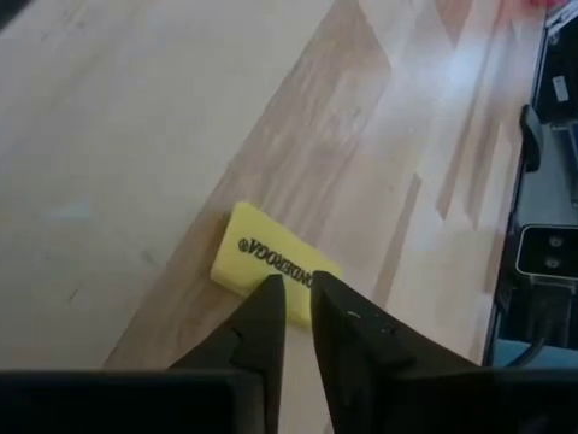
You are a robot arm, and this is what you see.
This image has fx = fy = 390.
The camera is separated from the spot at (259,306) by 8 centimeters.
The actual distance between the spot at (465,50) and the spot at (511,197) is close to 13 centimeters.
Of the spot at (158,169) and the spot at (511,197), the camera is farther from the spot at (511,197).
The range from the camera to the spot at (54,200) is 8 centimeters.
